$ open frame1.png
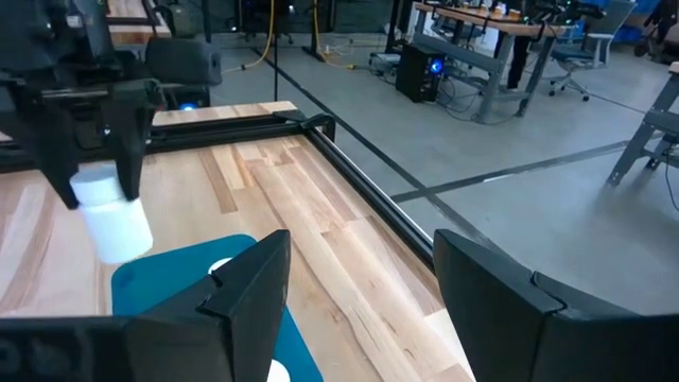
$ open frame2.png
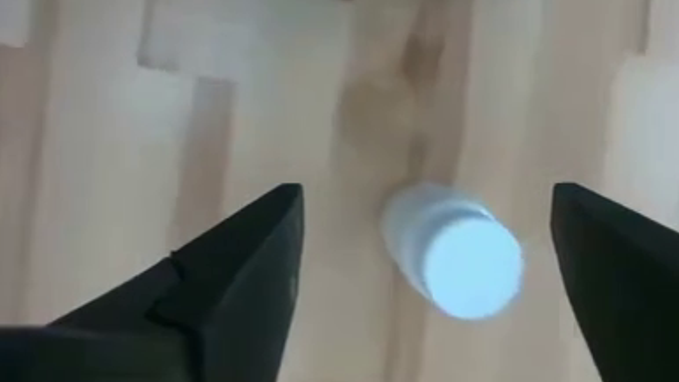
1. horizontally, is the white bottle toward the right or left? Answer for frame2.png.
Right
